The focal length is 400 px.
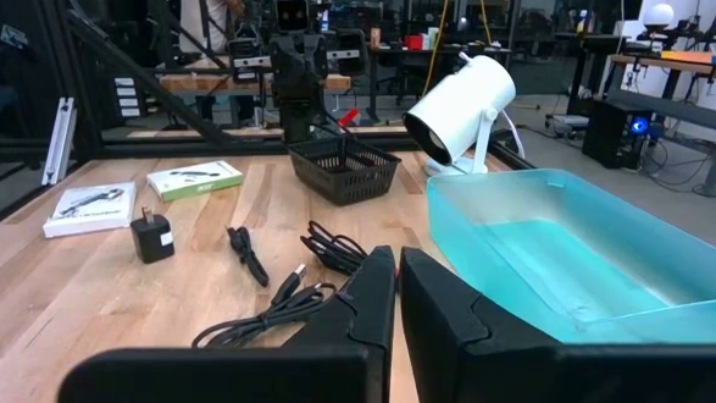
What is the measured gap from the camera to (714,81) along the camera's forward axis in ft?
9.113

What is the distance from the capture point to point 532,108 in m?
4.614

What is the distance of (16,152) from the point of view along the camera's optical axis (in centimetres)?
68.2

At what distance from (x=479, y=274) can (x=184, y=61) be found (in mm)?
1877

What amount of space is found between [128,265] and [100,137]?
409 mm

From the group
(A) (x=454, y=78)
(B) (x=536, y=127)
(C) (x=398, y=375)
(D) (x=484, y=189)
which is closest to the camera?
(C) (x=398, y=375)

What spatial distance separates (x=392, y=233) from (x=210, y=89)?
4.592ft

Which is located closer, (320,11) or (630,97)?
(320,11)

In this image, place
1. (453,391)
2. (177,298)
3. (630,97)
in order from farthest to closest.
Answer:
(630,97) → (177,298) → (453,391)

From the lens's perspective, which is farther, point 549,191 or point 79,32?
point 79,32

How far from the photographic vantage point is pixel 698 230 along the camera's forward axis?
2189 mm

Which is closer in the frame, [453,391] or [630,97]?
[453,391]

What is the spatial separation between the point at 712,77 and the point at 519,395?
11.616 ft

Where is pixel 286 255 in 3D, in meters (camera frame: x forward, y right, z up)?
(0.424, -0.076, -0.057)

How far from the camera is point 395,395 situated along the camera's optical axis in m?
0.268

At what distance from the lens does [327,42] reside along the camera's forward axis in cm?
55.3

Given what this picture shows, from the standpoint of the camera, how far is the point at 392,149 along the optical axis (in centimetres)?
75.3

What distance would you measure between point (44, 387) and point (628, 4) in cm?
430.6

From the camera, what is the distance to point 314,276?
1.285 feet

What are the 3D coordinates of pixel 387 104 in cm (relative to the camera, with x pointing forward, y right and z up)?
(447.5, 33.3, 109.3)

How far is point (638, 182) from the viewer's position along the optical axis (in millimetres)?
2785

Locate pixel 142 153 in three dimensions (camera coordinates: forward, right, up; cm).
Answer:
(70.8, -38.2, 8.5)

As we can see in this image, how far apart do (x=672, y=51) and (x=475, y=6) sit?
1.942 meters
